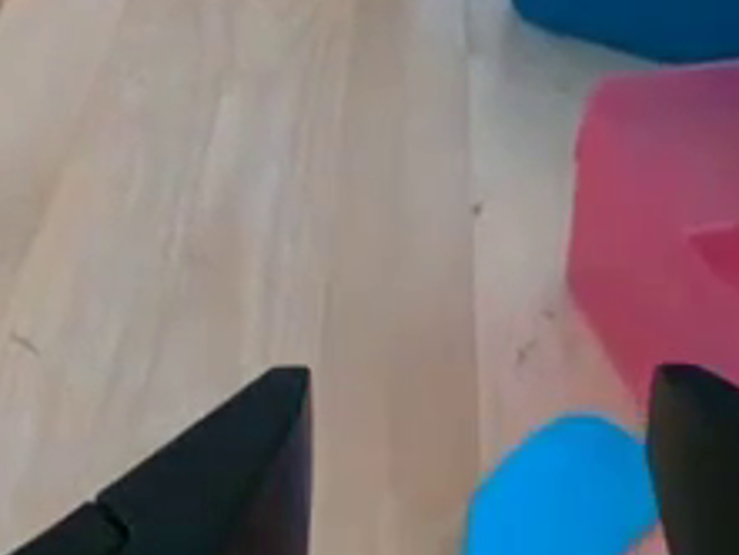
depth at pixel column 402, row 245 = 36 cm.
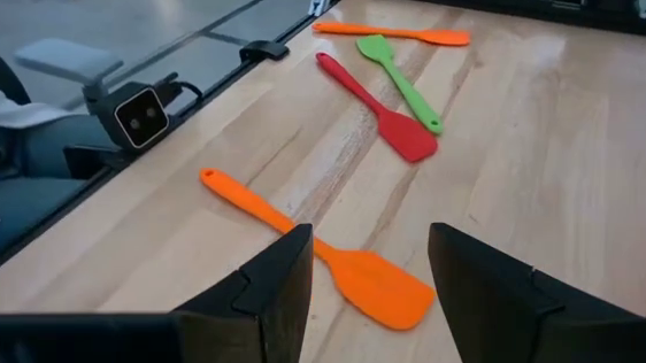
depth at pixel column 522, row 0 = 49 cm.
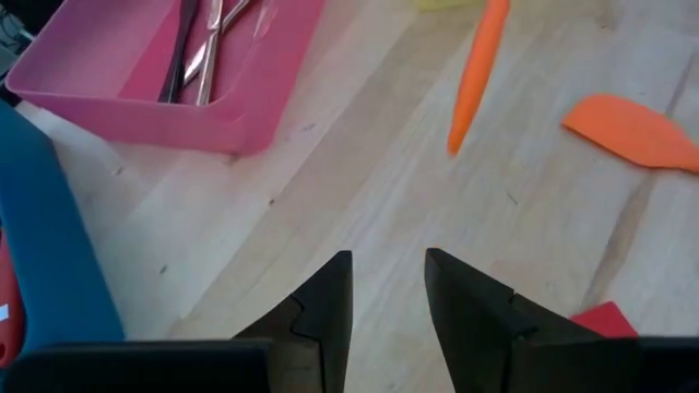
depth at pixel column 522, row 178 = 22 cm.
